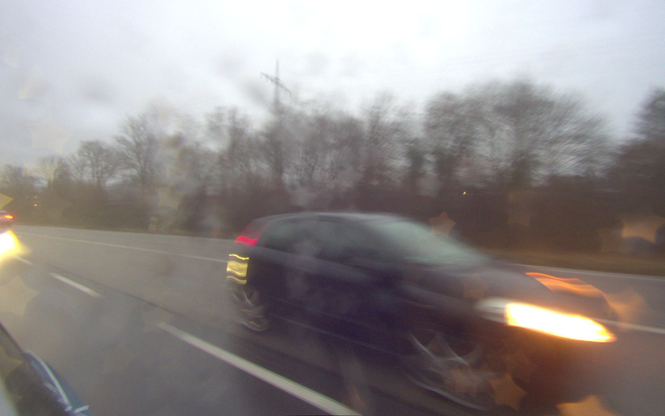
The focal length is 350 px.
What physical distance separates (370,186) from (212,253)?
1390 cm

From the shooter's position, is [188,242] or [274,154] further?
[274,154]

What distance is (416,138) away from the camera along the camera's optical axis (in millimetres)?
26951

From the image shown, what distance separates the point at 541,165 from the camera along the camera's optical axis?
59.7ft

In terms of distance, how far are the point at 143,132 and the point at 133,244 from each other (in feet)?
191

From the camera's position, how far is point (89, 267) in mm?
9384

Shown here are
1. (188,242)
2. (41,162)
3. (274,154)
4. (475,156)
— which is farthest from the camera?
(41,162)

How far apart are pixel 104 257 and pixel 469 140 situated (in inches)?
973

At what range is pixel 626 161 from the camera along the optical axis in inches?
576

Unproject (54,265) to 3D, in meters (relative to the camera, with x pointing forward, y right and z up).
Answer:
(9.83, -7.76, -1.62)

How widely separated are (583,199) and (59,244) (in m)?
22.6

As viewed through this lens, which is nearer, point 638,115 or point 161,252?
point 161,252

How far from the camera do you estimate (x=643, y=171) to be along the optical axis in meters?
12.4

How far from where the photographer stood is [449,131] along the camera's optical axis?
25.1 m

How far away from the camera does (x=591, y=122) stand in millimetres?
34573

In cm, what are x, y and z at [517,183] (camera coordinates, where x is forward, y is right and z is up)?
(1672, 921, 110)

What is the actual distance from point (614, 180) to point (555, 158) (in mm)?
2587

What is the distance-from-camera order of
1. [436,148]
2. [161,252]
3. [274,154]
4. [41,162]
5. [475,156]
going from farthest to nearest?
1. [41,162]
2. [274,154]
3. [436,148]
4. [475,156]
5. [161,252]

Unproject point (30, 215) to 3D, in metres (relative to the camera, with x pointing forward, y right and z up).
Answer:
(51.92, -44.53, -1.20)

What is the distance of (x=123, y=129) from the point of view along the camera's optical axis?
63693 millimetres

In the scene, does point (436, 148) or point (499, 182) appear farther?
point (436, 148)

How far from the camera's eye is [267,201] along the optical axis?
79.3 ft

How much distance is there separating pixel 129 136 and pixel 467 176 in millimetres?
65068
